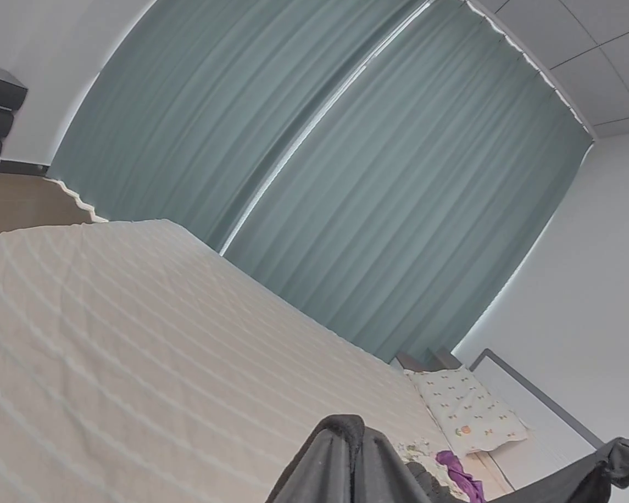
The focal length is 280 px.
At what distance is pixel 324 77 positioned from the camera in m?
1.703

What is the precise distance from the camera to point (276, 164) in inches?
69.58

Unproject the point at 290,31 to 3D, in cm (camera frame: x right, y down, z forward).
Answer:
(-19.0, -145.8, 166.4)

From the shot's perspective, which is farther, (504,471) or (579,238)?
(579,238)

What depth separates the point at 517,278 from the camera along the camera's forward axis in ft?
5.794

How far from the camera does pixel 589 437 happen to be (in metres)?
0.678

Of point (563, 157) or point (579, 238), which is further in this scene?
point (563, 157)

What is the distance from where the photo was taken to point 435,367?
5.941 ft

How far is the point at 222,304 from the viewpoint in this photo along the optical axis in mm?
1022

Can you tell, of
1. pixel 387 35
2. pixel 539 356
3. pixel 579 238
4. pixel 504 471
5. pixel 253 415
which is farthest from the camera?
pixel 387 35

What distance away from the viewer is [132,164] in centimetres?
176.5

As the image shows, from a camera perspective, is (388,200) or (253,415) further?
(388,200)

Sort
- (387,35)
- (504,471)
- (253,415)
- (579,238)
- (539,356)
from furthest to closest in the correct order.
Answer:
(387,35) > (579,238) > (539,356) > (504,471) > (253,415)

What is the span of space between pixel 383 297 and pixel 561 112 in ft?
6.907

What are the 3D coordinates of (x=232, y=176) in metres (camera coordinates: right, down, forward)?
(-0.520, -0.474, 1.777)

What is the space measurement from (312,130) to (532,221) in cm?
172.7

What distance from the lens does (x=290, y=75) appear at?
1.702 meters

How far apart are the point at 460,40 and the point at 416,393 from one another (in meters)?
2.408

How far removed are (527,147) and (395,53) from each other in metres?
1.171

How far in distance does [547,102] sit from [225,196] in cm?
250.2

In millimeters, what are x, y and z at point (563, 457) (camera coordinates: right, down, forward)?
(1027, 844, 722)

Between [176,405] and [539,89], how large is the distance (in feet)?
9.266

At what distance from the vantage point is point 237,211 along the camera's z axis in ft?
5.907
